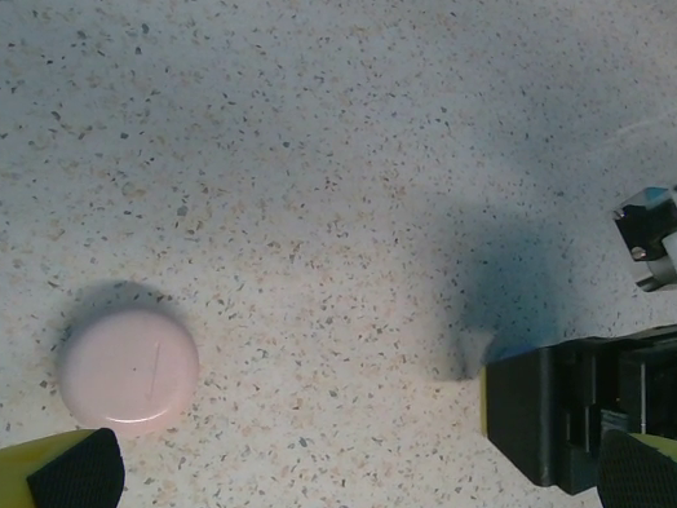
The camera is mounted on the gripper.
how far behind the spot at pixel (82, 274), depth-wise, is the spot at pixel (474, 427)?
7.7 centimetres
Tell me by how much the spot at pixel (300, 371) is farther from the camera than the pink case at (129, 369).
5.2 centimetres
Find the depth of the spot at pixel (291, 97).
25.9 centimetres
